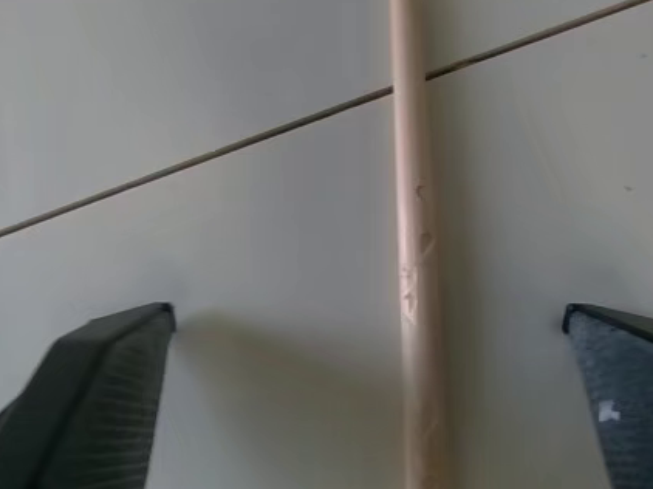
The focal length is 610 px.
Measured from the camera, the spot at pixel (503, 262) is 104 millimetres away.
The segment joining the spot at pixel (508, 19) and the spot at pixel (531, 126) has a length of 23 millimetres.
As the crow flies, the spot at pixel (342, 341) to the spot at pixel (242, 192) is 32 millimetres.
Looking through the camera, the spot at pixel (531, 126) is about 113 millimetres away.
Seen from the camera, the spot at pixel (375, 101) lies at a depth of 116 millimetres.
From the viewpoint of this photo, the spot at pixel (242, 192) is 111 millimetres away.
